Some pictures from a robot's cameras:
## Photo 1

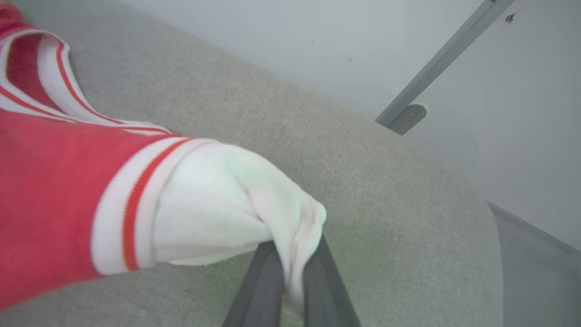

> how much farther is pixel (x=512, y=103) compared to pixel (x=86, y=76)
202 mm.
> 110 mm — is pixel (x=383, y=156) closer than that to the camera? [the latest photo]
No.
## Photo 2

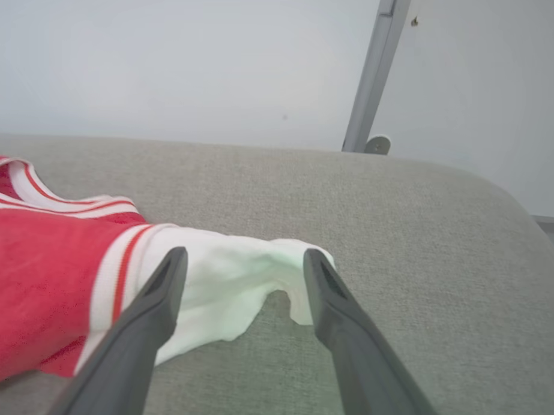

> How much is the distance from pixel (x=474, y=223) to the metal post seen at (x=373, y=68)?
302 mm.
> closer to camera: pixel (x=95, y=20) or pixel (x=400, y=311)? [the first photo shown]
Pixel (x=400, y=311).
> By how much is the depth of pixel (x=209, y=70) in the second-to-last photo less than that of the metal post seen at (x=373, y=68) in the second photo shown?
235 mm.
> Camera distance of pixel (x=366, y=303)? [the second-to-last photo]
181 mm.
